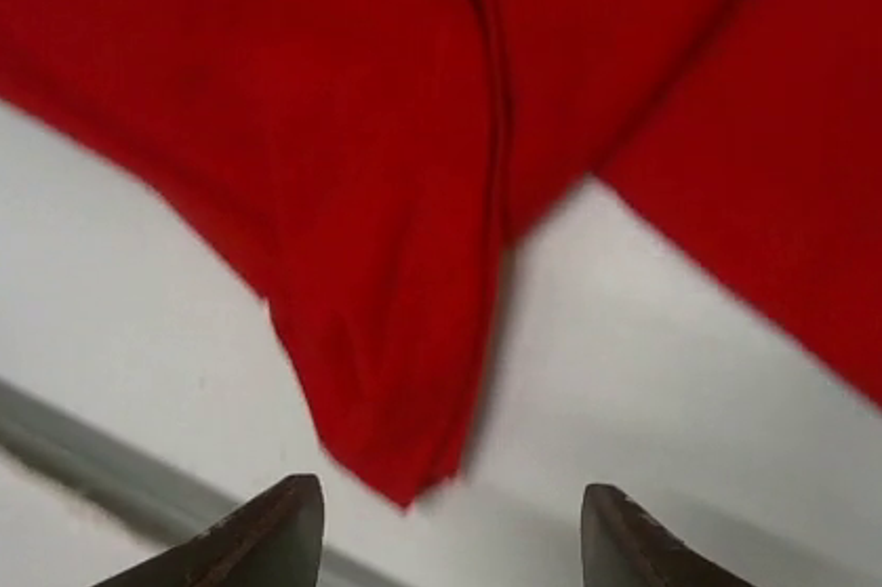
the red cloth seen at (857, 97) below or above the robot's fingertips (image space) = above
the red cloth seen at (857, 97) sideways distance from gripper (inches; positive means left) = -3.1
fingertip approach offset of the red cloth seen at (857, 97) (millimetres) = 67
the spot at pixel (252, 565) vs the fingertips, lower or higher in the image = lower
